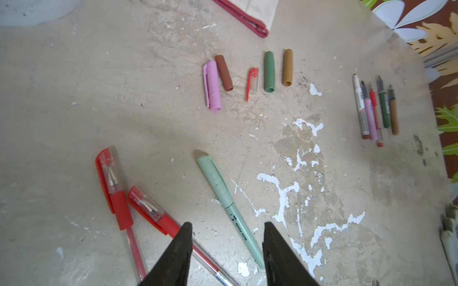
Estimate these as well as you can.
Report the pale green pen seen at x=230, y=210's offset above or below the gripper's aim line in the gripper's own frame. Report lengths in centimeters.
down by 5.1 centimeters
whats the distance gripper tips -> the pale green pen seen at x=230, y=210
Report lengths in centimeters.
around 7.8 centimeters
